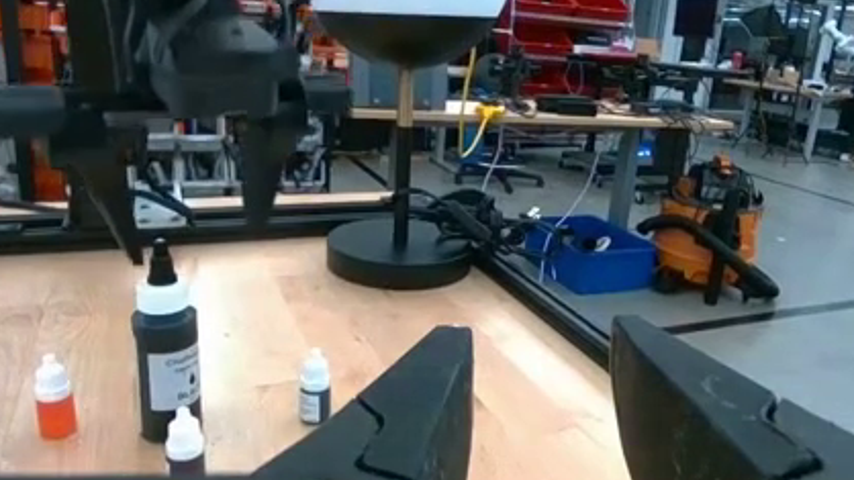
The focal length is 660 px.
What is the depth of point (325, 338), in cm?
53.6
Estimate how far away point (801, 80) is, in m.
5.100
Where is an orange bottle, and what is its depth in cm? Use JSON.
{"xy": [56, 405], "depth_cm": 38.2}
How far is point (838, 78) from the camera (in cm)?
520.9
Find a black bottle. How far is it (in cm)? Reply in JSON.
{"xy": [164, 319], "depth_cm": 37.2}
